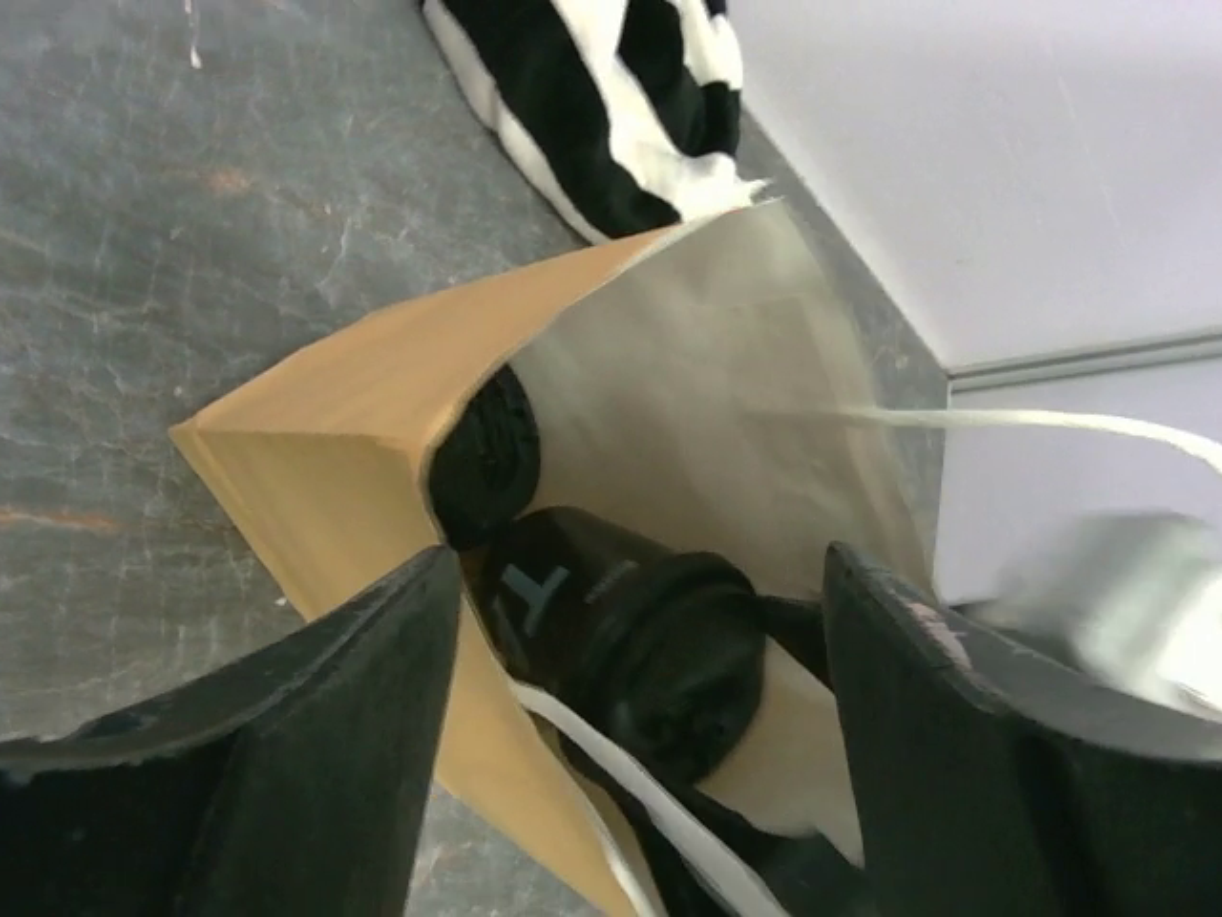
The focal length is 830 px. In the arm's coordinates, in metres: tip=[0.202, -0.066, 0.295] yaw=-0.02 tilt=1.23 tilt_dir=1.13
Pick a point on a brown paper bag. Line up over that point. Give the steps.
Brown paper bag: pixel (673, 335)
Where the gripper would land: (113, 581)
Gap right in the image ≈ 0.123 m
Gap up in the image ≈ 0.091 m
Image right, in the arm's axes = (cos(yaw), sin(yaw)) = (cos(-0.02), sin(-0.02)) = (1.000, -0.020)
Image up, in the arm's axes = (-sin(yaw), cos(yaw)) = (0.020, 1.000)
Move = gap right × image right + gap up × image up = 0.123 × (1.000, -0.020) + 0.091 × (0.020, 1.000) = (0.125, 0.089) m
Goal = tip + move = (0.202, -0.066) + (0.125, 0.089) = (0.327, 0.023) m
Length of the move = √(0.125² + 0.089²) = 0.153 m
Already lined up (within 0.02 m)? 0.153 ≥ 0.02, so no
